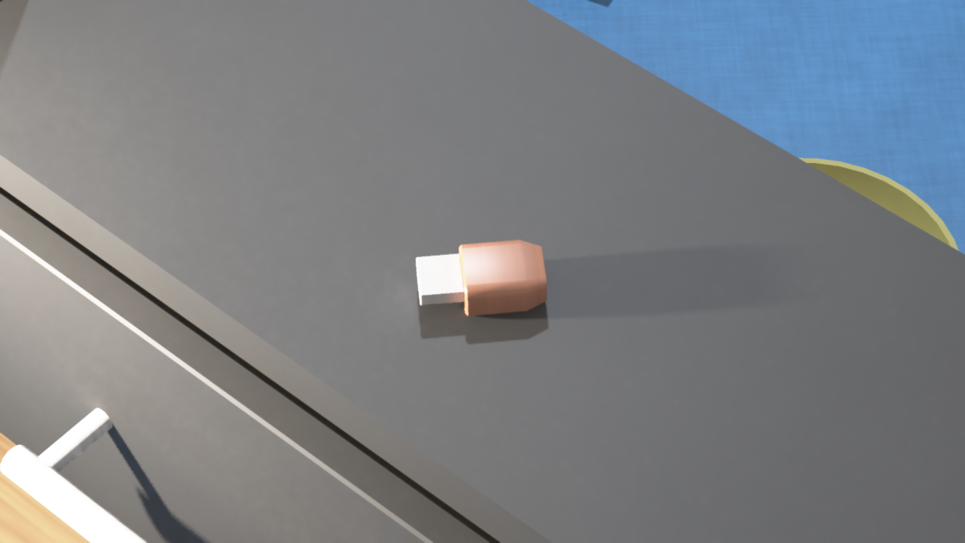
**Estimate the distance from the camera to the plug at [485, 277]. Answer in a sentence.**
It's roughly 68.4 cm from the lens.

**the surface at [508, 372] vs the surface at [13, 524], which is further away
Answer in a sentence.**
That's the surface at [13, 524].

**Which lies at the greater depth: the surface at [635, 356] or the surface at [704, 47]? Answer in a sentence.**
That's the surface at [704, 47].

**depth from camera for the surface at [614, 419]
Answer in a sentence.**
I'd estimate 66.6 cm.

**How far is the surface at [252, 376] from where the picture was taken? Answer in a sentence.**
The surface at [252, 376] sits about 70.2 cm away.

